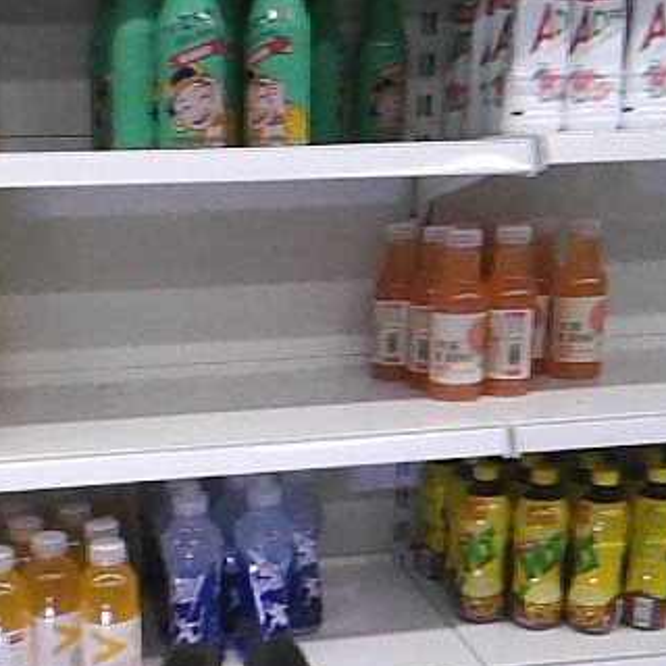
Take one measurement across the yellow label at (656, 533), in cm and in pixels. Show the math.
Real size ≈ 12.0 cm
Endpoints: (650, 595), (660, 500)
Size in pixels = √((660 - 650)² + (595 - 500)²) = 96 px
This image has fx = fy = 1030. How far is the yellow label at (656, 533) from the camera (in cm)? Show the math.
Depth = focal length × real size / size in pixels = 1030 × 12.0 / 96 = 128.8 cm
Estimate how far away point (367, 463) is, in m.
1.11
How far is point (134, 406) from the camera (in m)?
1.24
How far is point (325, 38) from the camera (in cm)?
116.7
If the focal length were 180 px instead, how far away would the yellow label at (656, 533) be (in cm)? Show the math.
Depth = focal length × real size / size in pixels = 180 × 12.0 / 96 = 22.5 cm
